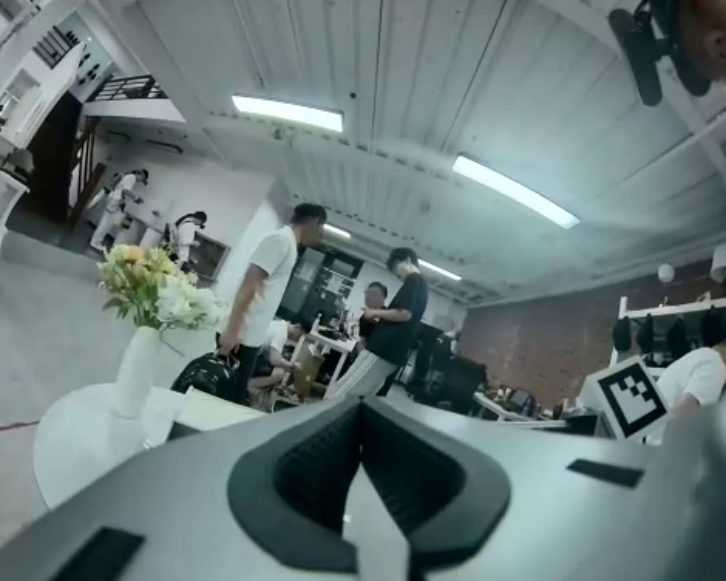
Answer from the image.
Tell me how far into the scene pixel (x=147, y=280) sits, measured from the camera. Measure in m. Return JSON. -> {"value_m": 0.32}
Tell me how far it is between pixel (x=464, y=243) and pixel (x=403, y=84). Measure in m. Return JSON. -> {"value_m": 2.44}
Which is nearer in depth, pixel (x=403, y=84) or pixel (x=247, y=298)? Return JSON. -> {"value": "pixel (x=247, y=298)"}
